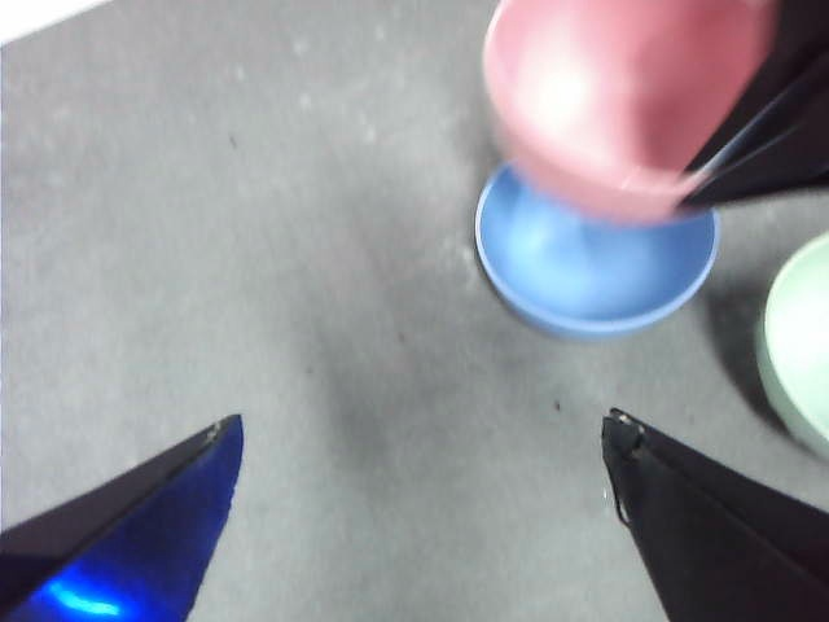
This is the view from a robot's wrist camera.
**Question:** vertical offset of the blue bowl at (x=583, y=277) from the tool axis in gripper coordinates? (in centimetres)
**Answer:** 5.7 cm down

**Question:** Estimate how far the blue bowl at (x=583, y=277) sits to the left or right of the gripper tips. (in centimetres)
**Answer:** 11.7 cm right

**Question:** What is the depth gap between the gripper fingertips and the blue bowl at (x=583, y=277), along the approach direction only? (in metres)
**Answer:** Roughly 0.300 m

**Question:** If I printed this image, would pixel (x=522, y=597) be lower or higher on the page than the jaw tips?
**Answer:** Lower

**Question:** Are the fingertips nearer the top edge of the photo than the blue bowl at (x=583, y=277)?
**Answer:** No

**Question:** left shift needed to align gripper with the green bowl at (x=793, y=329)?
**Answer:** No

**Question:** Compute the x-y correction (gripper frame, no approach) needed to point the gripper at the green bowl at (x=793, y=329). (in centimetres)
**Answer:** 24.3 cm right; 7.6 cm down

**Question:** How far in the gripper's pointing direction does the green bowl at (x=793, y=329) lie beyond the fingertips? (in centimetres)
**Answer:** Roughly 24.6 cm

